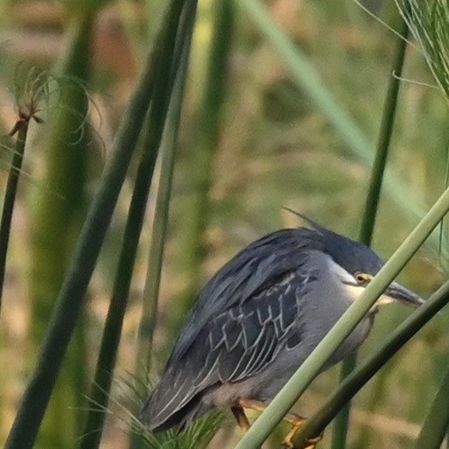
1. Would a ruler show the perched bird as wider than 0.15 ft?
Yes
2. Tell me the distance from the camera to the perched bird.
Around 5.7 ft
